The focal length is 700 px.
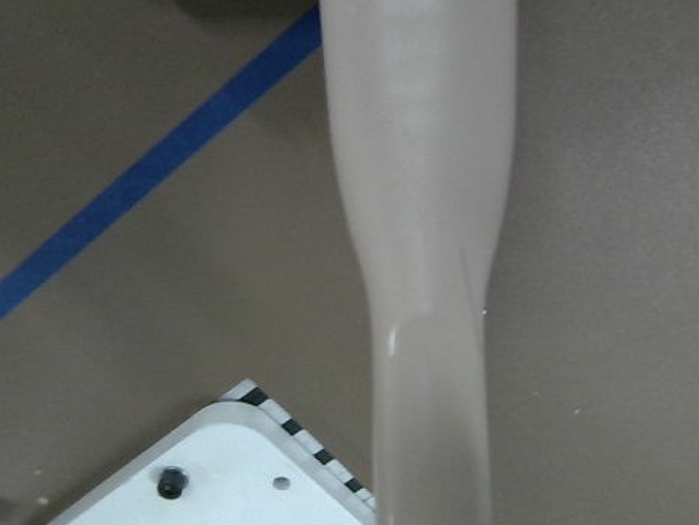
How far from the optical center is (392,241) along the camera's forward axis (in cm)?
12.9

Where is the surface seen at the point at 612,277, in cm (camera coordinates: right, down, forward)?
(9.8, 0.6, 25.9)

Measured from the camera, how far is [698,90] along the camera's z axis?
233 mm

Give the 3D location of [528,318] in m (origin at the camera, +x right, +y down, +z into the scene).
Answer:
(0.069, 0.022, 0.266)

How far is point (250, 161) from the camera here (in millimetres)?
244

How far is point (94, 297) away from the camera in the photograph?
0.867 ft

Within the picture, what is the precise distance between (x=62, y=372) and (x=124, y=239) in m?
0.064

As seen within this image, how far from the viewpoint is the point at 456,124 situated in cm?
13.1

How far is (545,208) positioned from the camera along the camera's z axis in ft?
0.818

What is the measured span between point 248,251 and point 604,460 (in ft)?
0.566

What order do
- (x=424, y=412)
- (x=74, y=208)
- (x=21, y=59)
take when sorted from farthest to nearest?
(x=74, y=208), (x=21, y=59), (x=424, y=412)

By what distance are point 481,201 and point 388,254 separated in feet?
0.069

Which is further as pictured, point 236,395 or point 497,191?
point 236,395

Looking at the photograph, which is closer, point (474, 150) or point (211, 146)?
point (474, 150)

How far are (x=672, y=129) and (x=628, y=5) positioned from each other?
4.5 centimetres

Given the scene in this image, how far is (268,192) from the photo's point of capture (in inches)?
9.78

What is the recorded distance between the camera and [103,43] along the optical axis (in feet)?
0.747

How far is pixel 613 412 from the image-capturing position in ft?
0.923

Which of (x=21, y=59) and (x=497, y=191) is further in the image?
(x=21, y=59)

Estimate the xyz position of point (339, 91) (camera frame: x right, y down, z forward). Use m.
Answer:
(-0.002, -0.033, 0.137)

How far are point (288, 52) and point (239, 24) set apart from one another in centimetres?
1.7

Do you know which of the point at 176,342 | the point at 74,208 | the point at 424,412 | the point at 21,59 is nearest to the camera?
the point at 424,412

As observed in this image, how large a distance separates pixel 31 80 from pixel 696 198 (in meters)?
0.230
